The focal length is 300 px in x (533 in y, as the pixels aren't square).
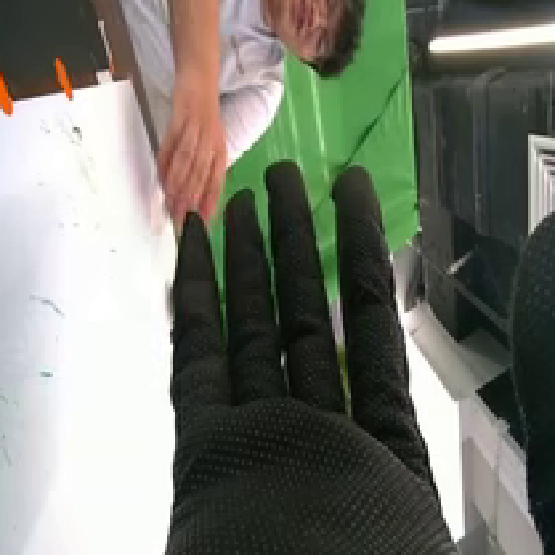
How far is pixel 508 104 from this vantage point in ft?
4.706

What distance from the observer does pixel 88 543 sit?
0.580 feet

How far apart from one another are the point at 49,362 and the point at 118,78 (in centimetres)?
25.5

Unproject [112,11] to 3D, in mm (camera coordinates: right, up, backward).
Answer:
(-213, 193, -388)

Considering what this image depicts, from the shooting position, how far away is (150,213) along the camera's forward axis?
14.80 inches

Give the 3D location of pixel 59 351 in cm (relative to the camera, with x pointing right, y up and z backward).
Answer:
(-13.5, -2.6, -18.6)

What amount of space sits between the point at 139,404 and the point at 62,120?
14.3 centimetres

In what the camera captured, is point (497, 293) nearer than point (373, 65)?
No

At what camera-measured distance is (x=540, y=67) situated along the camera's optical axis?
132.3cm

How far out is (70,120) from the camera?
245mm

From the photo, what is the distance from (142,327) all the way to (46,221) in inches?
4.36

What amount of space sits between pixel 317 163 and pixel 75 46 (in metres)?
0.991

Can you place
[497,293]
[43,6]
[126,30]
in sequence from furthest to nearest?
[497,293], [126,30], [43,6]

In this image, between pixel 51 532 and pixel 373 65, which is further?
pixel 373 65

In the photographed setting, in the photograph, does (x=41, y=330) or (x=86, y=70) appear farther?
(x=86, y=70)

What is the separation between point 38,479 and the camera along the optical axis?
0.154 meters

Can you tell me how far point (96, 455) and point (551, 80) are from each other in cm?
178.2

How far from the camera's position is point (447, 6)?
1673 millimetres

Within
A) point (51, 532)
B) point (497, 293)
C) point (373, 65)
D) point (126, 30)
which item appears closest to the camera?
point (51, 532)

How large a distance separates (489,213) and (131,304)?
191.1cm

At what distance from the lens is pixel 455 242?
6.155 feet

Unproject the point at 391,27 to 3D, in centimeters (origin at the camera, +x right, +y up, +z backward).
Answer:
(43.8, 53.8, -113.8)

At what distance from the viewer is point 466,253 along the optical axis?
1.863 metres
